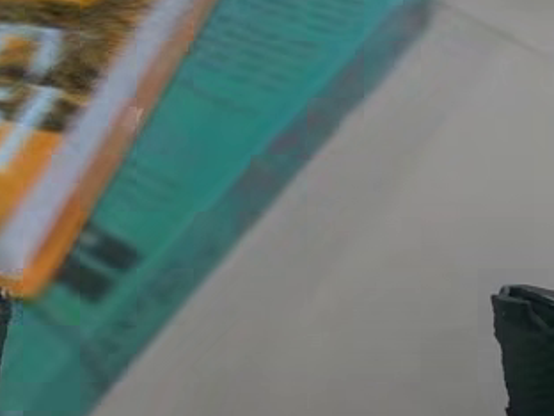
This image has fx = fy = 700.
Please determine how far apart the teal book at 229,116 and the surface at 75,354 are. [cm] 9.4 cm
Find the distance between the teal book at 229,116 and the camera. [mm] 230 mm
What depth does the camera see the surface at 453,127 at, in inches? 10.2 in
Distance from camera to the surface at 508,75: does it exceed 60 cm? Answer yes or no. No
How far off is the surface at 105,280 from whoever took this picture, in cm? 19.1 cm
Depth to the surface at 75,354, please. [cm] 17.8 cm
